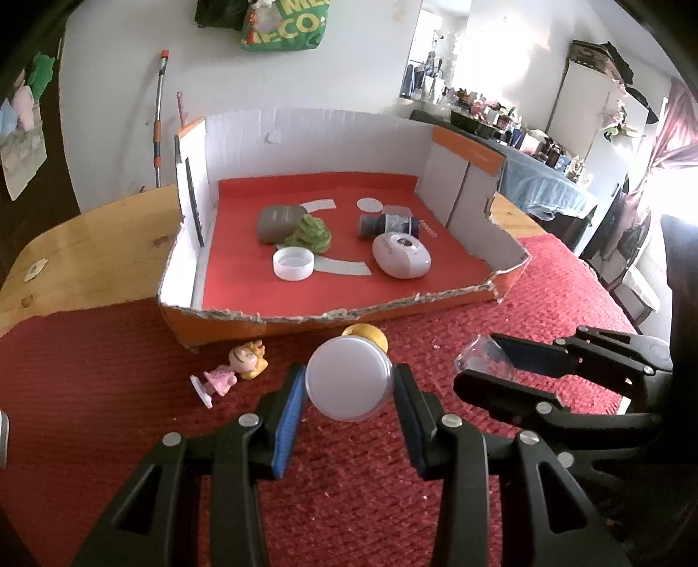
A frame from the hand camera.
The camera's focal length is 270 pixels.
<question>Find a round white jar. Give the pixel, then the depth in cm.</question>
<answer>(348, 378), 11.1 cm</answer>
